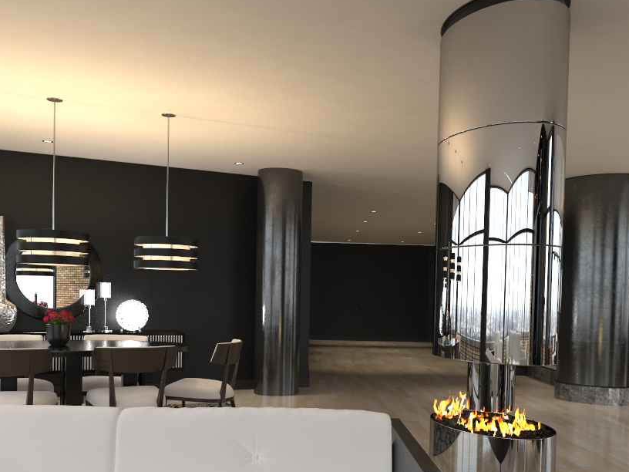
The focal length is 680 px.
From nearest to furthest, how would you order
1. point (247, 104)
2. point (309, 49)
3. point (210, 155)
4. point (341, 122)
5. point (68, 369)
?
point (309, 49) < point (68, 369) < point (247, 104) < point (341, 122) < point (210, 155)

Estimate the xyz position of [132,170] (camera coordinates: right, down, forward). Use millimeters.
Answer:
(-2136, -752, 8282)

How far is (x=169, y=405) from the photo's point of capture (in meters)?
7.16

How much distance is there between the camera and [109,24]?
412cm

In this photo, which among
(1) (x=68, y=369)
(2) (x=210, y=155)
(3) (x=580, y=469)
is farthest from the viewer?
(2) (x=210, y=155)

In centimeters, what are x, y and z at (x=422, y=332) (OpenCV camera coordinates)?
(304, 270, 1899)

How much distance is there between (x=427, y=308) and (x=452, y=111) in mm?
15793

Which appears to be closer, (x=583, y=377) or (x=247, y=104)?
(x=247, y=104)

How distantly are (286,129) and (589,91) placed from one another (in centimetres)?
265

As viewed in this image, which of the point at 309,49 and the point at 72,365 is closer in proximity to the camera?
the point at 309,49

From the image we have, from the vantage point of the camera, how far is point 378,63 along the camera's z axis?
15.1 feet

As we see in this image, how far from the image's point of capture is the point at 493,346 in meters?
3.31

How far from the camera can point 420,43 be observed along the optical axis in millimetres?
4224

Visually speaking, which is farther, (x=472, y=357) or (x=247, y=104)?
(x=247, y=104)

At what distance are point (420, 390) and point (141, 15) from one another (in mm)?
6243

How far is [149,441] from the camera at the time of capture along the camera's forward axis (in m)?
2.29

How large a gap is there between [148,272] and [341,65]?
4.47m

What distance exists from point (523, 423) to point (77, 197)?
20.2ft

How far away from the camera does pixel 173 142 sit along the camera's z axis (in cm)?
712

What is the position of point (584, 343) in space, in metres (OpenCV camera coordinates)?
(3.25, 1.28, 7.96)

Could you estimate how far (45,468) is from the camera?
7.42ft

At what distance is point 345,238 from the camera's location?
58.4ft

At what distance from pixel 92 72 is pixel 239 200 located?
3.88 meters
